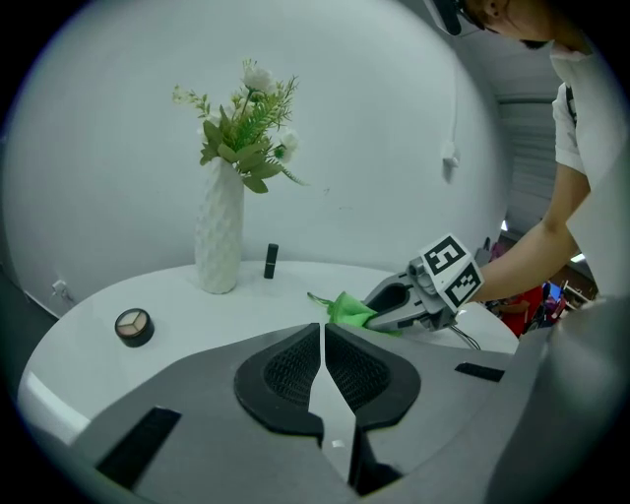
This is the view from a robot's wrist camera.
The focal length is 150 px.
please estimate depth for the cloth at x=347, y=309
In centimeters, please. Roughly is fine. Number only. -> 22
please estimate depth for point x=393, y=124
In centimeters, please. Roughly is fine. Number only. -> 36
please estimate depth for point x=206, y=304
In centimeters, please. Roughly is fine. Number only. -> 19
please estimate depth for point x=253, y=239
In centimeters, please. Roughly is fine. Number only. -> 38
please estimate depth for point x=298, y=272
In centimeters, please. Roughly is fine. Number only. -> 37
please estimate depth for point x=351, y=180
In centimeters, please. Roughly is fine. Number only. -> 41
